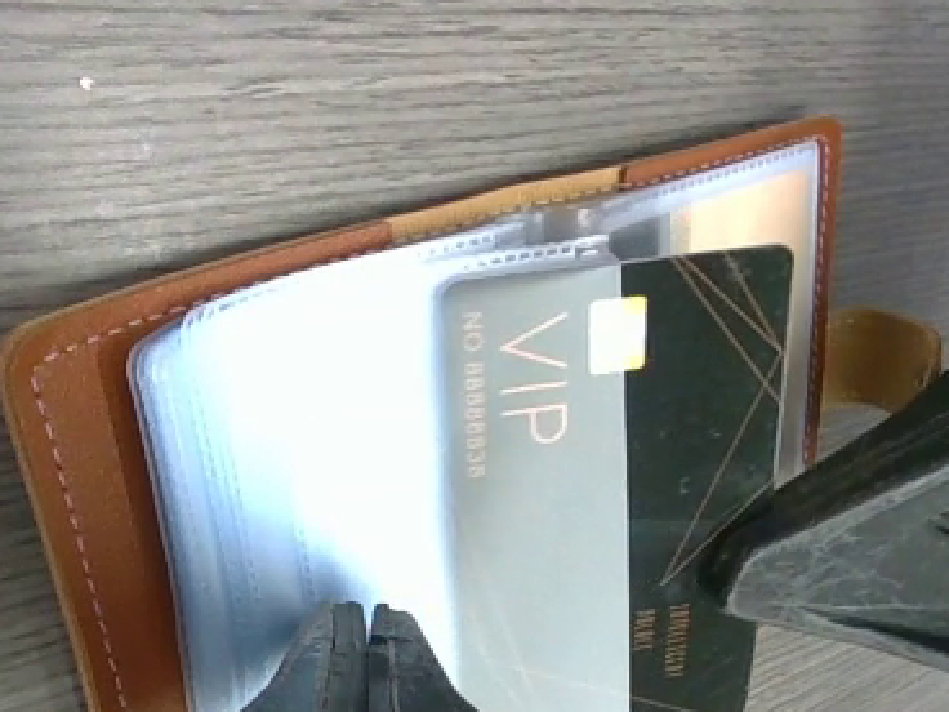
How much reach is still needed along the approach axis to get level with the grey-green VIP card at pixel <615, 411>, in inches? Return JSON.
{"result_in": 1.0}
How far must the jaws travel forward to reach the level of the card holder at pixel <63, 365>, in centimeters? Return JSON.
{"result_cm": 0.6}
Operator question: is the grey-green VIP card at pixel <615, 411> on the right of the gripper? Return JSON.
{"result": true}
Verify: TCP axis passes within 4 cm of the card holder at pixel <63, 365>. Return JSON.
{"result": false}
